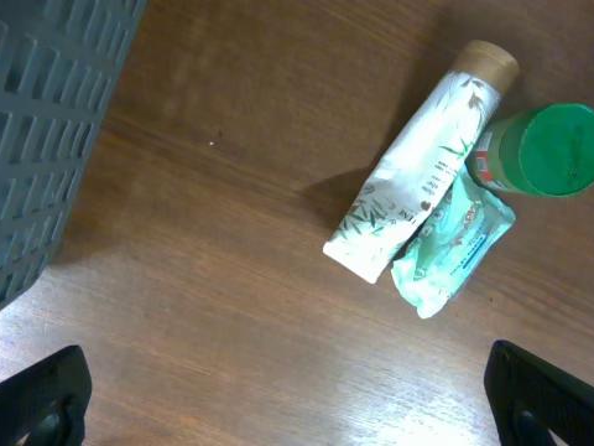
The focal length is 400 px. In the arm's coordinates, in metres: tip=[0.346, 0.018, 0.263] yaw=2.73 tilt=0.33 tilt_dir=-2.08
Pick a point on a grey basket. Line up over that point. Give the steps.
Grey basket: at (8, 63)
Going straight down, the gripper lands at: (278, 223)
Offset right in the image ≈ -0.122 m
Offset up in the image ≈ 0.092 m
Image right, in the arm's axes = (cos(yaw), sin(yaw)) = (cos(2.73), sin(2.73)) = (-0.916, 0.400)
Image up, in the arm's axes = (-sin(yaw), cos(yaw)) = (-0.400, -0.916)
Move = offset right × image right + offset up × image up = -0.122 × (-0.916, 0.400) + 0.092 × (-0.400, -0.916) = (0.075, -0.133) m
Goal = tip + move = (0.346, 0.018) + (0.075, -0.133) = (0.421, -0.115) m
Distance to move = √(0.075² + (-0.133)²) = 0.153 m
Lined up before moving (within 0.02 m)? 0.153 ≥ 0.02, so no
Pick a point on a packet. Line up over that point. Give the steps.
Packet: at (472, 218)
Going straight down, the gripper lands at: (278, 223)
Offset right in the image ≈ 0.156 m
Offset up in the image ≈ 0.012 m
Image right, in the arm's axes = (cos(yaw), sin(yaw)) = (cos(2.73), sin(2.73)) = (-0.916, 0.400)
Image up, in the arm's axes = (-sin(yaw), cos(yaw)) = (-0.400, -0.916)
Move = offset right × image right + offset up × image up = 0.156 × (-0.916, 0.400) + 0.012 × (-0.400, -0.916) = (-0.148, 0.051) m
Goal = tip + move = (0.346, 0.018) + (-0.148, 0.051) = (0.198, 0.069) m
Distance to move = √((-0.148)² + 0.051²) = 0.157 m
Lined up before moving (within 0.02 m)? 0.157 ≥ 0.02, so no
